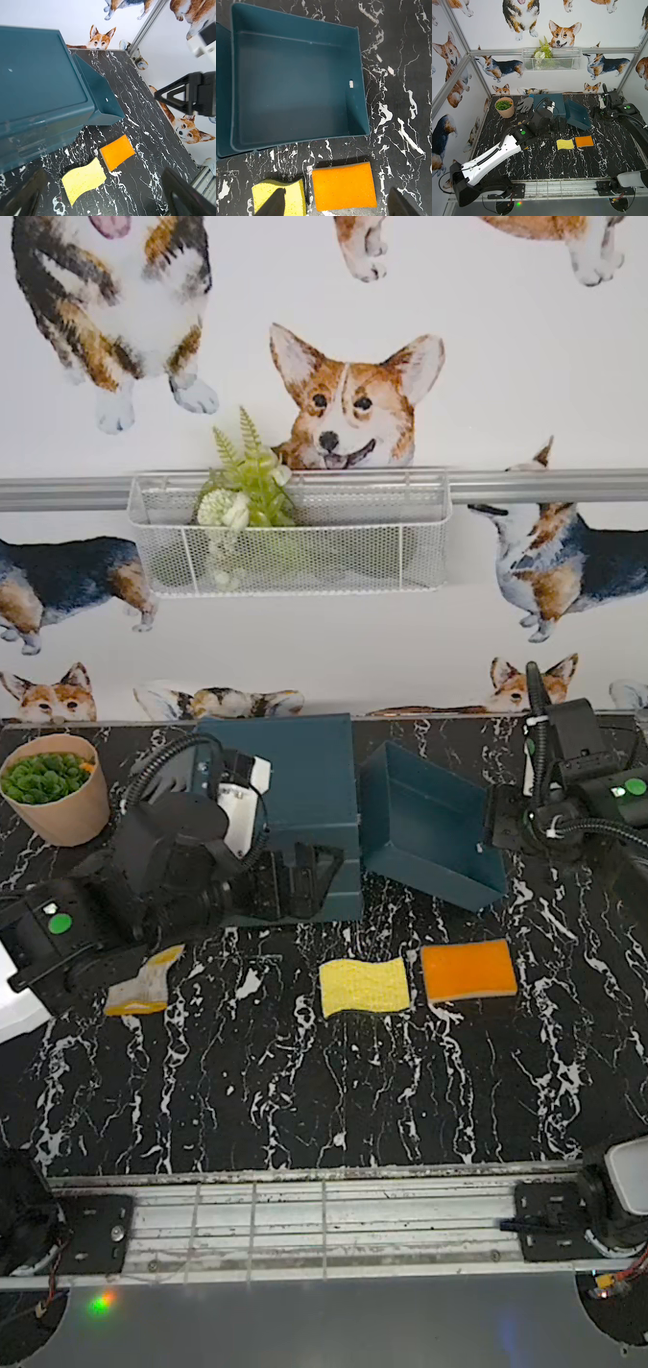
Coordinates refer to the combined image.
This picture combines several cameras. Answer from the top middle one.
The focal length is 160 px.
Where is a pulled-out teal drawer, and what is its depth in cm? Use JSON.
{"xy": [295, 79], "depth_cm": 28.2}
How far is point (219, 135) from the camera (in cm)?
21.4
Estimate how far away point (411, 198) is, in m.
0.291
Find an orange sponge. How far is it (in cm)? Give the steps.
Pixel: (343, 186)
Endpoints: (314, 192), (373, 184)
Size in pixels = sqrt((373 - 314)^2 + (192 - 184)^2) = 60 px
Physical size ≈ 11.4 cm
Depth = focal length * physical size / size in pixels = 160 * 11.4 / 60 = 30.4 cm
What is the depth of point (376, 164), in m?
0.310
